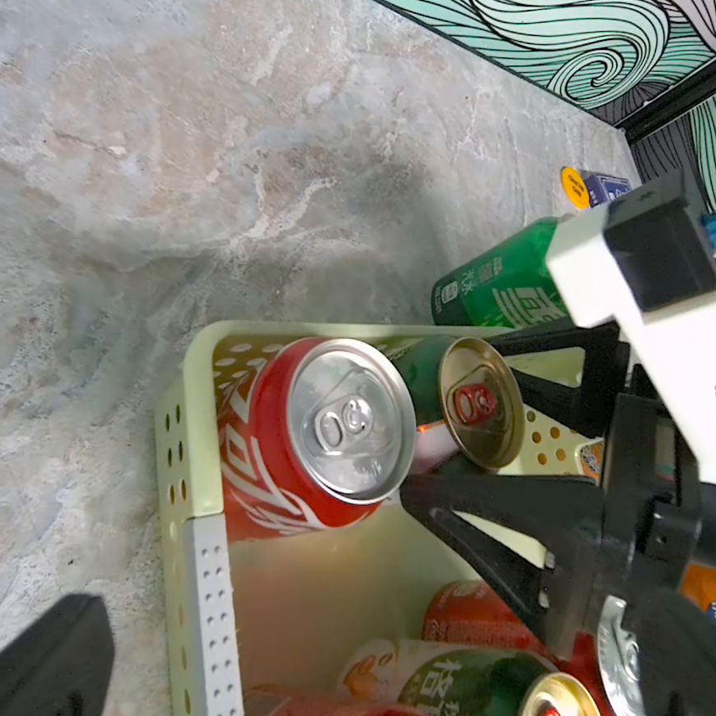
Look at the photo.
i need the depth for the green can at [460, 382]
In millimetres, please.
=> About 230 mm.
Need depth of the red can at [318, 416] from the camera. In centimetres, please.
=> Its depth is about 18 cm.
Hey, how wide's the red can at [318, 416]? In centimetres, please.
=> The red can at [318, 416]: about 7 cm.
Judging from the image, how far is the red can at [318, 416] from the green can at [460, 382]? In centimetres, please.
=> 7 cm or so.
